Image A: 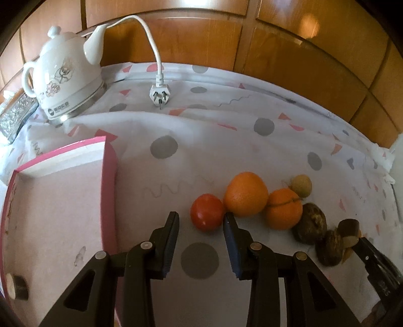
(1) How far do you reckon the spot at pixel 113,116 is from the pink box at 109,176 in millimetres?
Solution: 103 mm
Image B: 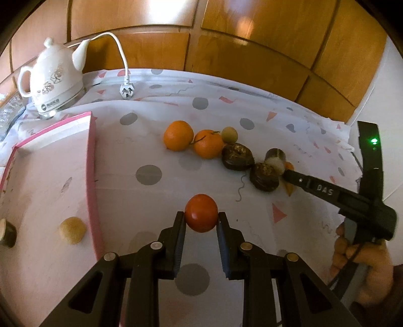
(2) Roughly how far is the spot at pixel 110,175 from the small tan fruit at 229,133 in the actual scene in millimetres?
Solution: 174 mm
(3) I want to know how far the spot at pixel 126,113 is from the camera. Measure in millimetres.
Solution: 224 mm
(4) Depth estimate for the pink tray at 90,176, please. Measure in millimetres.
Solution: 131 mm
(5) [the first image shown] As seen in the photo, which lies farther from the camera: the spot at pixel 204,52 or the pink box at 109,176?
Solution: the spot at pixel 204,52
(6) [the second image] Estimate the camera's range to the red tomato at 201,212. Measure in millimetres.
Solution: 107 mm
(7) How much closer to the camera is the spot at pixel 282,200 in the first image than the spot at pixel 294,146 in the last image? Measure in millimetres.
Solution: 169 mm
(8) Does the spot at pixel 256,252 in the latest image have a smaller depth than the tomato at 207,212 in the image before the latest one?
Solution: yep
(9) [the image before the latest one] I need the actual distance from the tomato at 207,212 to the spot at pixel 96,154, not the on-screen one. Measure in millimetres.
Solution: 125 mm
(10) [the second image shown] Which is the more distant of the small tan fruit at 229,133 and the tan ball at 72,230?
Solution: the small tan fruit
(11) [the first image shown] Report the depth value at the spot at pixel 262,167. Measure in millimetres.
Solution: 166 mm
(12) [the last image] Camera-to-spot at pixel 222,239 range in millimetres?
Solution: 90 mm
